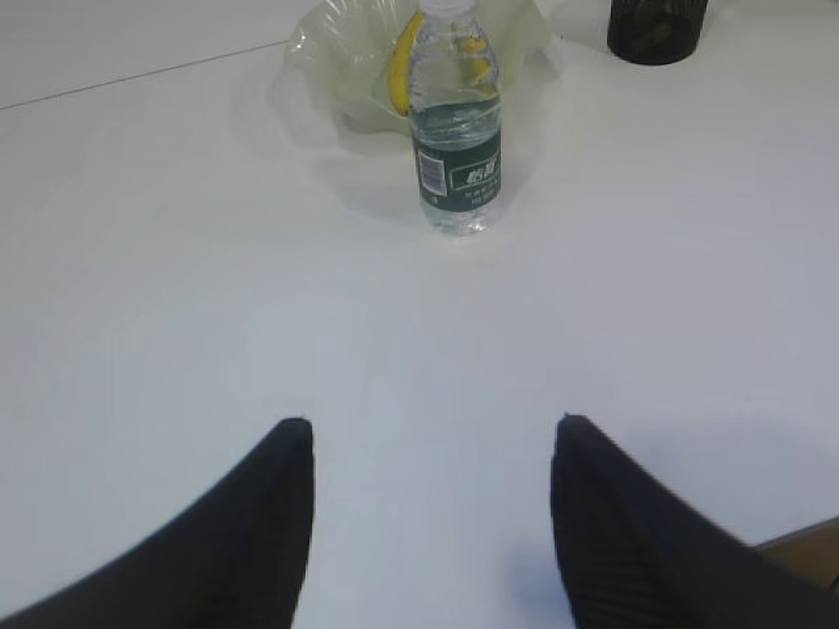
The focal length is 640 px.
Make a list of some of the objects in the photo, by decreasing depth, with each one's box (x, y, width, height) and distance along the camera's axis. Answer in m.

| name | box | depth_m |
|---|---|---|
| translucent plastic bag | [286, 0, 265, 134] | 0.600 |
| black cylindrical container | [607, 0, 101, 66] | 0.555 |
| yellow banana | [387, 12, 38, 103] | 0.519 |
| clear plastic water bottle | [409, 0, 92, 236] | 0.391 |

